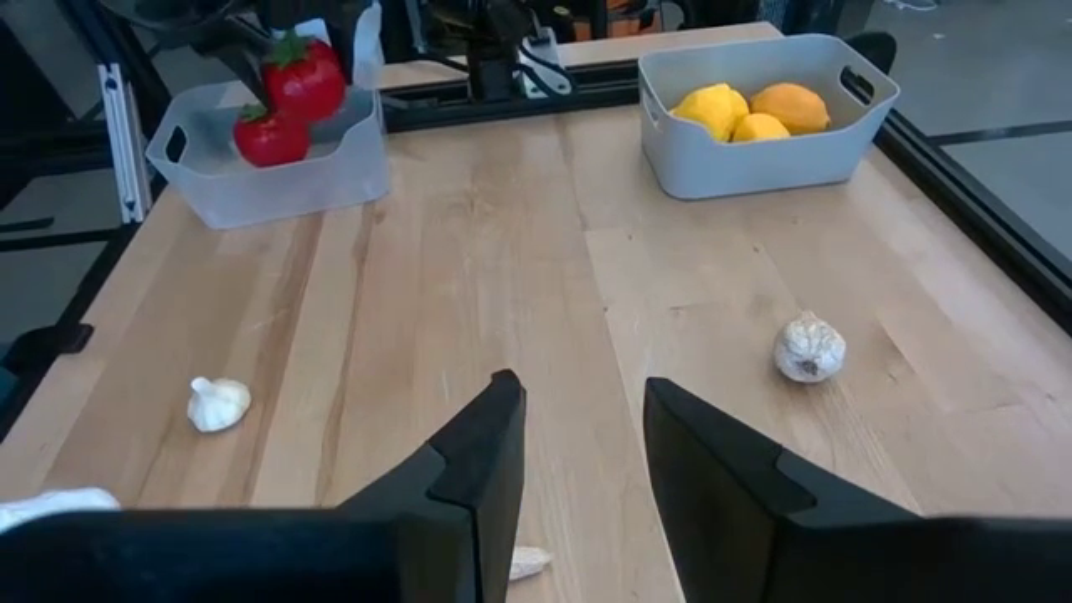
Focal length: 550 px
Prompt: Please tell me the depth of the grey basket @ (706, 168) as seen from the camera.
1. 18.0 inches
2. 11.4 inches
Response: 1. 18.0 inches

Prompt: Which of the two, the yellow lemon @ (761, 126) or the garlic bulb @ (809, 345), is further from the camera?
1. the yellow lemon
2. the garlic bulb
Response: 1. the yellow lemon

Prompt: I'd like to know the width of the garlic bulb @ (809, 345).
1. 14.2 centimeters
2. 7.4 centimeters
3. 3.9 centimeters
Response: 3. 3.9 centimeters

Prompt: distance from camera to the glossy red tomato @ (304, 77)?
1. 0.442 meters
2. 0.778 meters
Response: 1. 0.442 meters

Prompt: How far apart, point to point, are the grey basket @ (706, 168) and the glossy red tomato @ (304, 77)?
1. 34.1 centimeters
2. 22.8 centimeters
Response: 1. 34.1 centimeters

